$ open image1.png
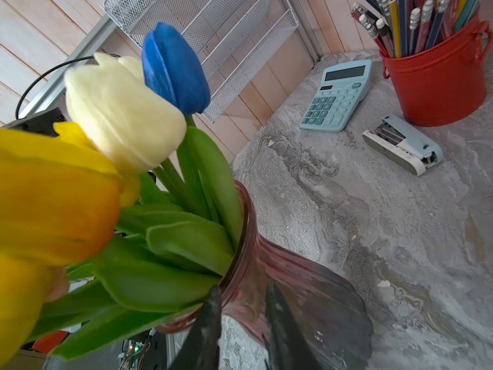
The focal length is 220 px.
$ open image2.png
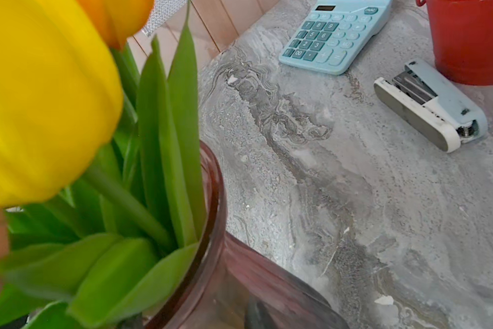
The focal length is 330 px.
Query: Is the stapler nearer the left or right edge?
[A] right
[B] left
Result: A
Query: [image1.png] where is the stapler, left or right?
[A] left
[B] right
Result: B
